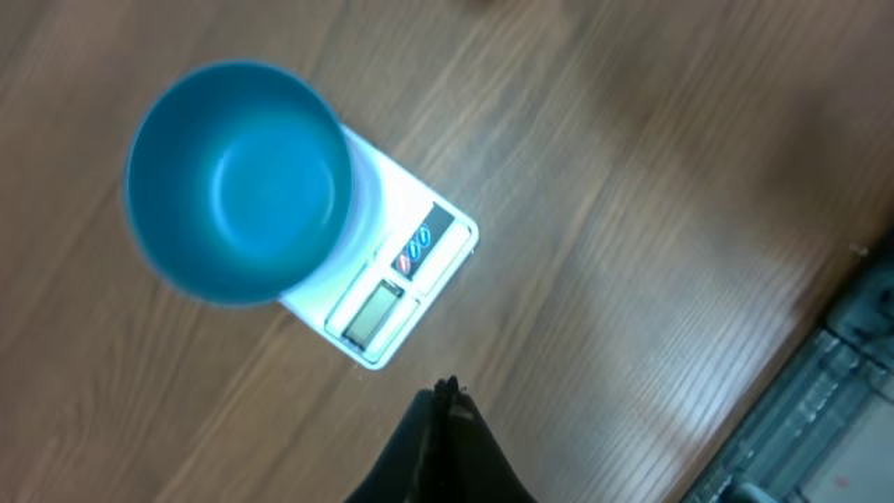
width (the blue bowl):
0.164 m.
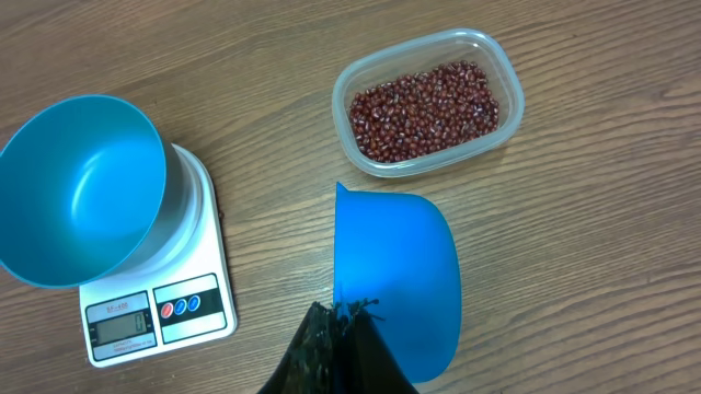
width (the bowl near column 458, row 44):
0.162 m.
